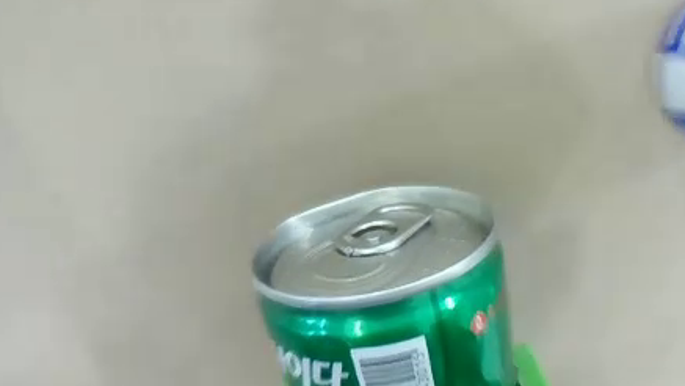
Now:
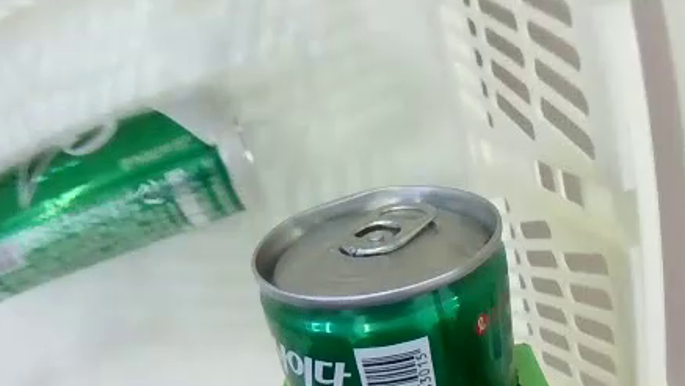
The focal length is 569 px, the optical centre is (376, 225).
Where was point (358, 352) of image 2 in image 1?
moved
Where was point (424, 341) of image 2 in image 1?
moved
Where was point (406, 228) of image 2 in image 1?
moved
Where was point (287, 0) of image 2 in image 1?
out of view
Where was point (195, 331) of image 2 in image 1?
out of view
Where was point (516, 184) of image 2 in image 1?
out of view
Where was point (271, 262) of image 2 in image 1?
on the gripper
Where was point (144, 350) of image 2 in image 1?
out of view
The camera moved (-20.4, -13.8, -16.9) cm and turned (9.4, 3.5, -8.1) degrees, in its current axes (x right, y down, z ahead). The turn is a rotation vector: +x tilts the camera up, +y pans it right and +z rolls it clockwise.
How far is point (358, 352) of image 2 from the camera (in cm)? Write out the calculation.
In image 1: it moved, so can't triangulate
Depth ≈ 9.5 cm
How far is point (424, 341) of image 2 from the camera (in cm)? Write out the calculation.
In image 1: it moved, so can't triangulate
Depth ≈ 9.5 cm
